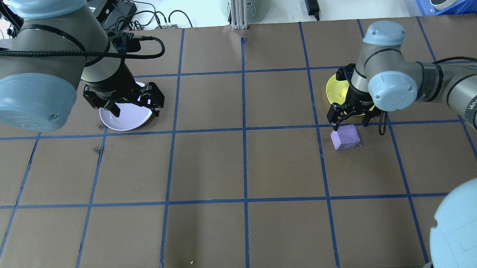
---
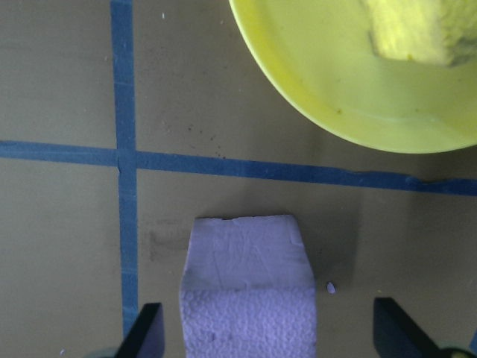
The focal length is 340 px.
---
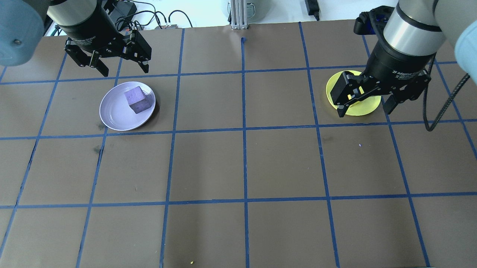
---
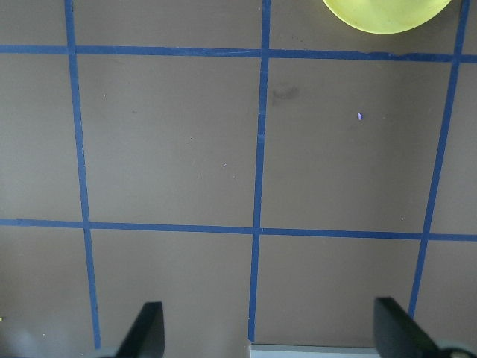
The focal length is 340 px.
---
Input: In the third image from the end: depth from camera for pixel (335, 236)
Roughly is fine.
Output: 20cm
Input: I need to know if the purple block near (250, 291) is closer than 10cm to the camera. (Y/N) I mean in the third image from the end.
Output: N
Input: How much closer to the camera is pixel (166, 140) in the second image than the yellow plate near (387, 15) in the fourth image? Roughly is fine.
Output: 22cm
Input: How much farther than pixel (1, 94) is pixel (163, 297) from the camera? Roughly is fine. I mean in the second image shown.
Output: 5cm
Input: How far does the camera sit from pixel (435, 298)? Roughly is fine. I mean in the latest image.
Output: 51cm
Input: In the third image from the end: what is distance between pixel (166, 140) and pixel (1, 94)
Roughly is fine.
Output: 8cm
